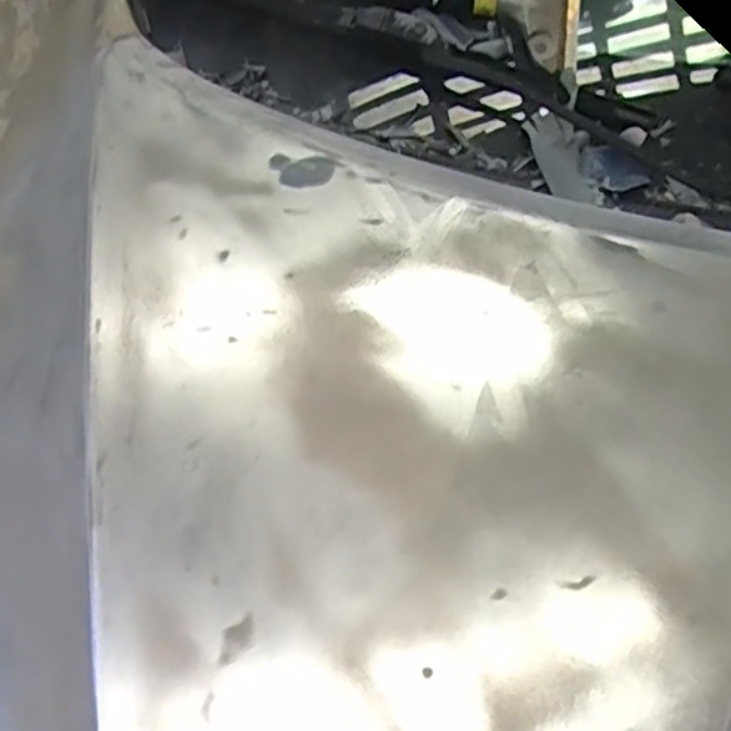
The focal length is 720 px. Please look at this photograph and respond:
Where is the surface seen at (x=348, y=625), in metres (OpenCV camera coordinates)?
(-0.009, 0.130, 0.366)

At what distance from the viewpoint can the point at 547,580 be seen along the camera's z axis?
377 mm

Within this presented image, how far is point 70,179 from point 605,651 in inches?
19.38

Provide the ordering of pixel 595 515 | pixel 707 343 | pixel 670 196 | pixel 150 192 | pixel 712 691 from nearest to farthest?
pixel 712 691 → pixel 595 515 → pixel 707 343 → pixel 150 192 → pixel 670 196

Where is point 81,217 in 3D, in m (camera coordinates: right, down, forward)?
(-0.209, -0.109, 0.523)

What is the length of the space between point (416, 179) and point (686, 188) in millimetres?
256

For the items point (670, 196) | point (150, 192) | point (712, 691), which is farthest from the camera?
point (670, 196)

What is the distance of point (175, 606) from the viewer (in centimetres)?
37.0

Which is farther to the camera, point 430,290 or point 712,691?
point 430,290

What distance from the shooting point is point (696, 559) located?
38.3cm

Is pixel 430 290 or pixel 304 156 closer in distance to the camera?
pixel 430 290

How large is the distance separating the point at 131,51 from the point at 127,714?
0.517 m

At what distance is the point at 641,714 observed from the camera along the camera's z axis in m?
0.347

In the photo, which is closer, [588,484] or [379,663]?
[379,663]

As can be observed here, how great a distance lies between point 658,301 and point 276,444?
26.0cm

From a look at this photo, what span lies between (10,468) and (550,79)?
503 mm

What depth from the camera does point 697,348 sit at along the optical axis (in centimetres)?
45.2

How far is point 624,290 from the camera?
0.472 m

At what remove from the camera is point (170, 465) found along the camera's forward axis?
40.7 cm

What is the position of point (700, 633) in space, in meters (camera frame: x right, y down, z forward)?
(0.165, 0.132, 0.366)

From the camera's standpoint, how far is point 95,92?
60.2 cm

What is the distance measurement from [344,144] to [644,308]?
0.241m

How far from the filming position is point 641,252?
488 millimetres
